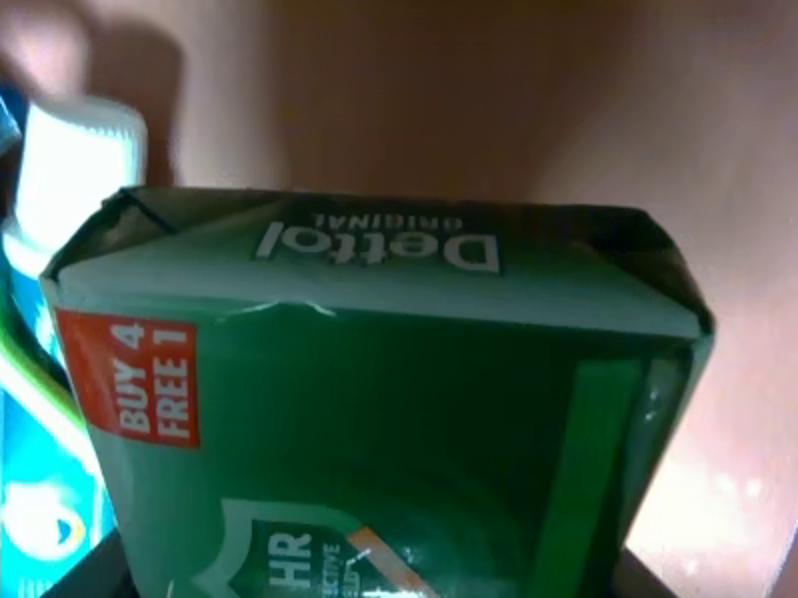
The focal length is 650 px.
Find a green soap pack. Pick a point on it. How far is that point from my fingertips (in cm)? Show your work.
Where the fingertips would meet: pixel (366, 539), depth ≈ 9.5 cm
Green soap pack: pixel (385, 375), depth ≈ 5.0 cm
Forward = object depth - fingertip depth = 5.0 - 9.5 = -4.5 cm
Right of the fingertips ≈ 0.2 cm
Down from the fingertips ≈ -2.9 cm
Distance = √(forward² + right² + down²) = √((-4.5)² + 0.2² + (-2.9)²) = 5.4 cm
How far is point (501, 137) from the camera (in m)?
0.106
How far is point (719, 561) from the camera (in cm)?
14.1
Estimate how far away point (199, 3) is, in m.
0.099
